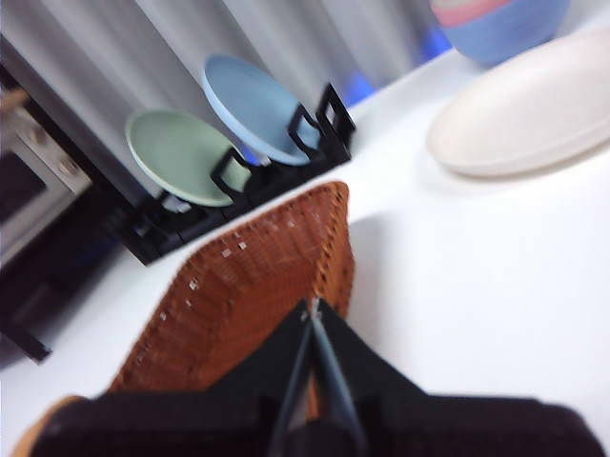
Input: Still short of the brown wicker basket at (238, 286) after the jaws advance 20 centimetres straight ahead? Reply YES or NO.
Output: YES
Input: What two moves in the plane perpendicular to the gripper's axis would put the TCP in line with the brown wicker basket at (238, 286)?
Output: left: 8 centimetres, down: 15 centimetres
